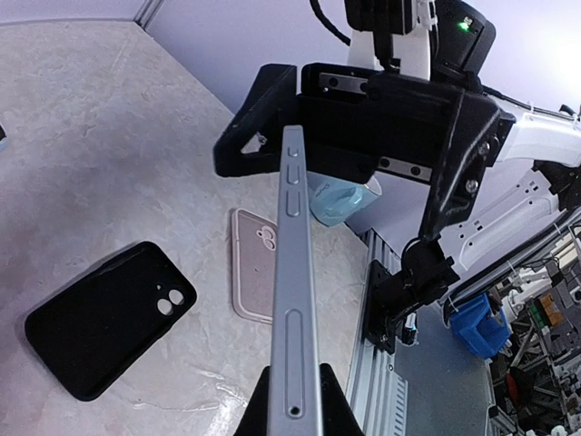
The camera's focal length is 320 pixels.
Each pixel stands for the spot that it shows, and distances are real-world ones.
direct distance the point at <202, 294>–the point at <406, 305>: 33.1 centimetres
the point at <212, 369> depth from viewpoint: 26.0 centimetres
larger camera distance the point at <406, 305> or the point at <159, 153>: the point at <406, 305>
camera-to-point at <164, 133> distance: 41.3 centimetres
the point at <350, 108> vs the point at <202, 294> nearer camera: the point at <350, 108>
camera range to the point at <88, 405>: 16.7 centimetres
